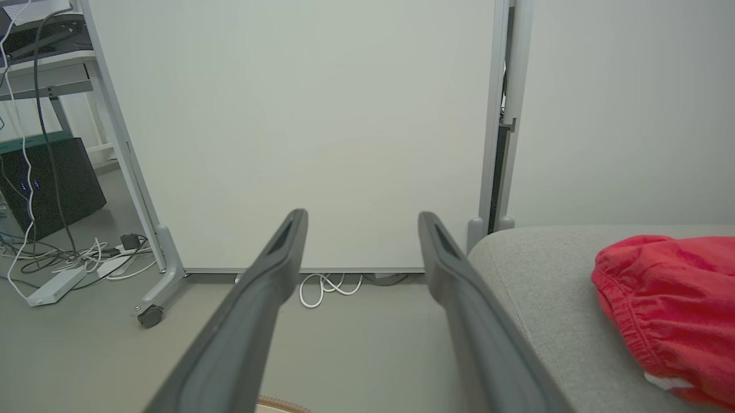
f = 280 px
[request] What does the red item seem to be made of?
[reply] It seems to be made of fabric.
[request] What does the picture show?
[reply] Two grey gripper fingers reach out in a room with white boards on wheels, cables on the floor, and a red cloth item on a grey padded surface.
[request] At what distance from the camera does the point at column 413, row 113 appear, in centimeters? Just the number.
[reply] 68.0
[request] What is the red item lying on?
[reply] A grey padded seat
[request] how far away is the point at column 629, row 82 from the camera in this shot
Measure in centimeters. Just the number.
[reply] 59.9
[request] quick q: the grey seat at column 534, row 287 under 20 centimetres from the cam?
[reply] no
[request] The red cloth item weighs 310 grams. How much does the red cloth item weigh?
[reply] The red cloth item weighs 310 grams.
